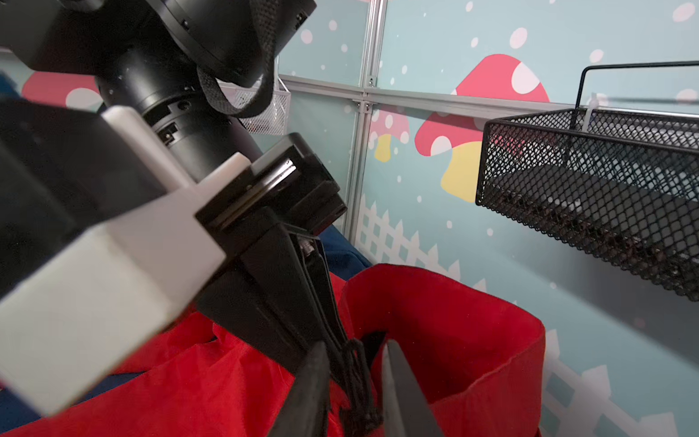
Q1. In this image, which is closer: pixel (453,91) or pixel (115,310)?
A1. pixel (115,310)

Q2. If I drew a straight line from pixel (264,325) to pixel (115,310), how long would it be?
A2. approx. 3.2 inches

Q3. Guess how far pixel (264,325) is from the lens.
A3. approx. 5.3 inches

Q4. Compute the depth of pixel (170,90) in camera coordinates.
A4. approx. 6.2 inches

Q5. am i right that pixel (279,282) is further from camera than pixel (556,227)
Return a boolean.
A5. false

